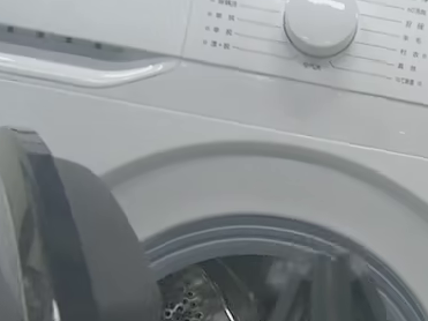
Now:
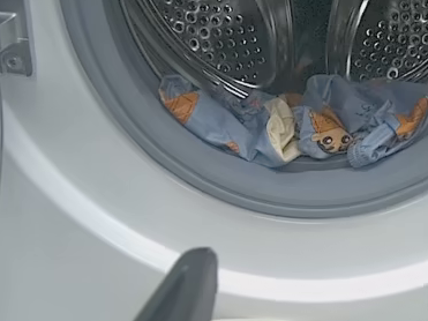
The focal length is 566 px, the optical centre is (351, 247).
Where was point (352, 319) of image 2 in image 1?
out of view
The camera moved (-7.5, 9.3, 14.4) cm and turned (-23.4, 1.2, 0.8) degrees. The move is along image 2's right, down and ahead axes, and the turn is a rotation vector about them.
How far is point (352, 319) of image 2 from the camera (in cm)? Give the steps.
Same point in image 1: out of view, so can't triangulate
Depth by eye: about 52.0 cm
